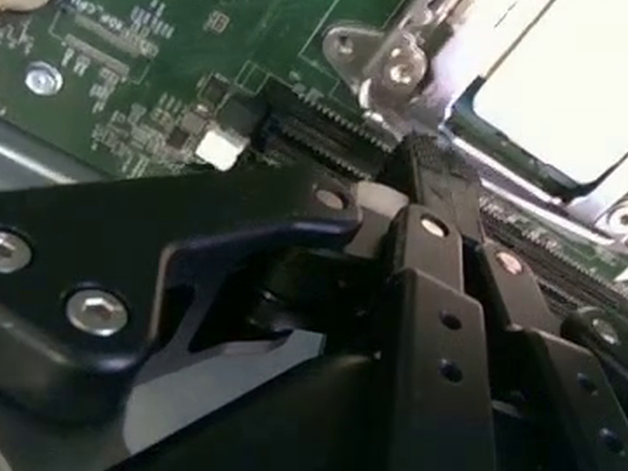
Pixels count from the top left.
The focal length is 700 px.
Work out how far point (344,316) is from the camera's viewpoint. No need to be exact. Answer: Relative to the camera, point (344,316) sits at a depth of 4in.
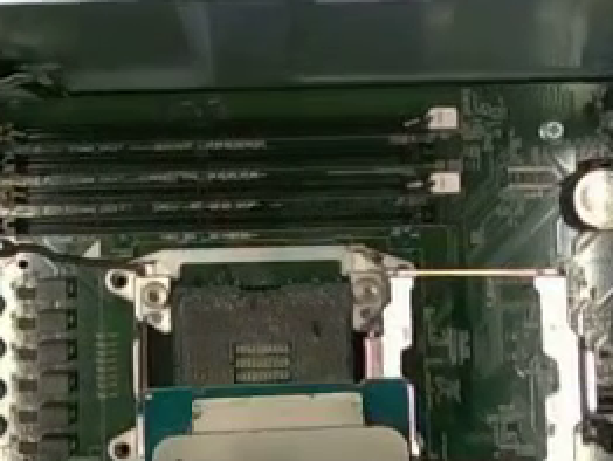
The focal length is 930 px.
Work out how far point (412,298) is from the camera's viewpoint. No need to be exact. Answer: Relative to the camera, point (412,298) sits at a depth of 12in.
